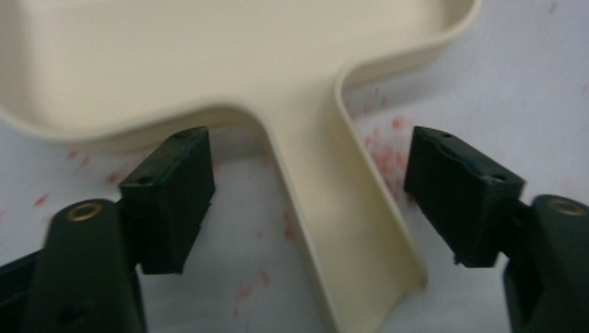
Let me check the distance from the surface at (206, 275) to the surface at (460, 24). (in inches) Answer in a sentence.
The distance of the surface at (206, 275) from the surface at (460, 24) is about 5.4 inches.
What is the depth value of the surface at (438, 207) (inches)? Answer in a sentence.
The image puts the surface at (438, 207) at a depth of 3.2 inches.
Depth estimate for the surface at (206, 275), please. (in inches) Answer in a sentence.
The camera's distance to the surface at (206, 275) comes out to 3.8 inches.
